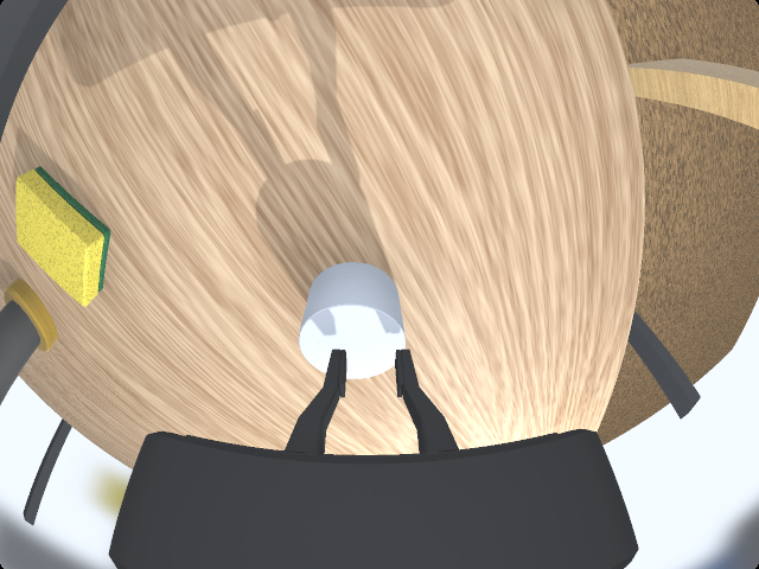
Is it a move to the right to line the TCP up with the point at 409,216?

Yep

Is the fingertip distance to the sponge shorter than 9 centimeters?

Nope

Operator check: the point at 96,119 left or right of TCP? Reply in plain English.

Horizontally, the point at 96,119 is offset from the gripper to the left.

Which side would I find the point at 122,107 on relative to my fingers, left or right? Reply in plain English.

To line up with the point at 122,107, the gripper must shift left.

